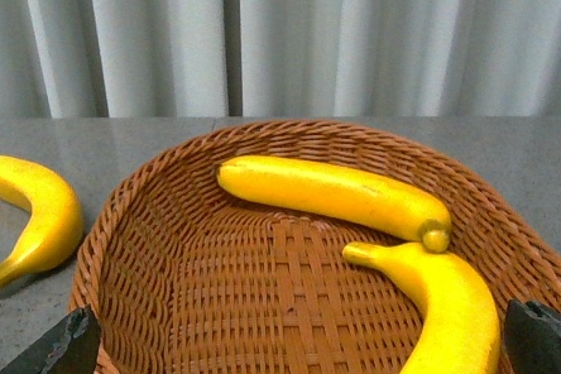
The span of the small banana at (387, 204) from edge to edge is 37 mm.
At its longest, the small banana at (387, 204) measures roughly 175 mm.
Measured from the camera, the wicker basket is 283 mm away.
